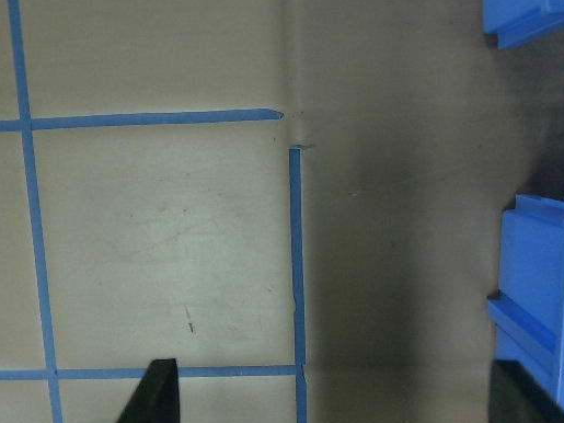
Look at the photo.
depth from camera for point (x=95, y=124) around 45.1 cm
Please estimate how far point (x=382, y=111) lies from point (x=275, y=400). around 28.5 cm
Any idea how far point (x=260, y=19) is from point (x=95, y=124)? around 17.1 cm
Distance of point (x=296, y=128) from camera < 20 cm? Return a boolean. false
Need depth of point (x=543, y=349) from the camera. around 35.6 cm
